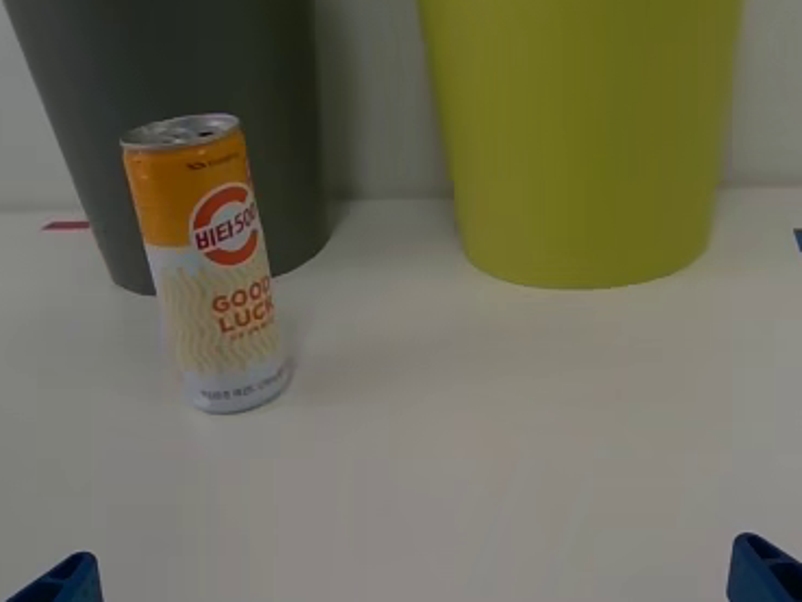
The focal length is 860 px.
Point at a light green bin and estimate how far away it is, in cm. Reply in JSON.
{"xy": [583, 55], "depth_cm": 43.3}
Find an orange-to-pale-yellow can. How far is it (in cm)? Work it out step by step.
Pixel: (214, 259)
Opposite edges: (177, 118), (235, 412)
Apparent size = sqrt((235 - 177)**2 + (412 - 118)**2) = 300 px
Physical size ~ 14.0 cm
Depth = focal length * physical size / apparent size = 860 * 14.0 / 300 = 40.1 cm
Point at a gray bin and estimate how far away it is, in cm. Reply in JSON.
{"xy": [168, 77], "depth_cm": 48.5}
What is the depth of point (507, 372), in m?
0.424
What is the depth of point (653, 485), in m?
0.334
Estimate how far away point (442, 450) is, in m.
0.370
